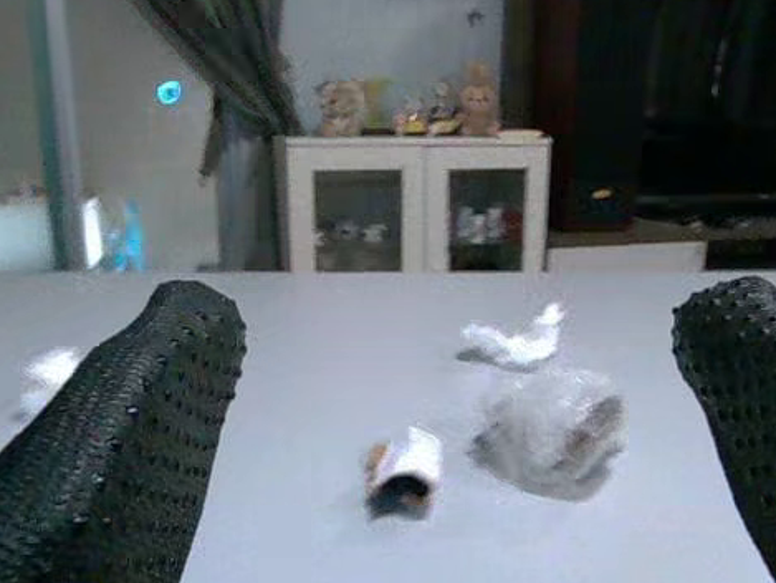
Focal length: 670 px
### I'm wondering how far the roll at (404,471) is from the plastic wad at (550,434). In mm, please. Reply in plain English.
The real-world distance between the plastic wad at (550,434) and the roll at (404,471) is approximately 89 millimeters.

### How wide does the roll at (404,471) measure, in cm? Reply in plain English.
The breadth of the roll at (404,471) is about 4.3 centimeters.

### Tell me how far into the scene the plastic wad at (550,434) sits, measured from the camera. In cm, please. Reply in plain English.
Relative to the camera, the plastic wad at (550,434) sits at a depth of 39.3 centimeters.

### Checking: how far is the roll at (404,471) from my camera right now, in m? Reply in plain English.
The roll at (404,471) lies at roughly 0.375 meters from the camera.

